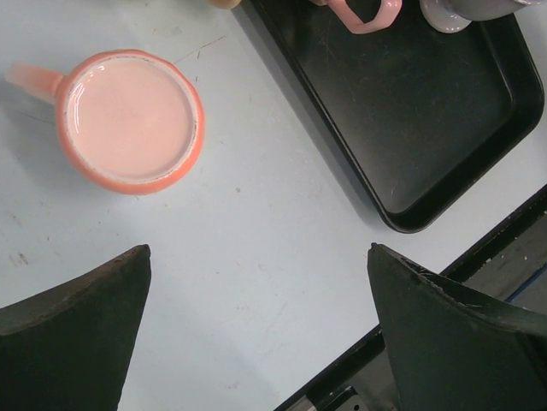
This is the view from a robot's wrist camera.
Could you estimate how far the spot at pixel (489, 33) is from the camera? Measure in meters. about 0.395 metres
Estimate how far the spot at pixel (422, 117) lies from the spot at pixel (254, 120) in the physical scene. Measure in meters. about 0.179 metres
For the spot at pixel (99, 309) and the spot at pixel (254, 120), whose distance to the camera is larger? the spot at pixel (254, 120)
What's the depth of the spot at pixel (444, 223) in this frame? Measure in meters. about 0.397 metres
Report the point-to-point distance between the spot at pixel (540, 123) and the spot at pixel (99, 309). Measure in meters. about 0.509 metres
how about the spot at pixel (223, 109), is it farther than 0.1 metres from the camera
Reply YES or NO. YES
Which is closer: the spot at pixel (422, 117), the spot at pixel (540, 123)? the spot at pixel (422, 117)
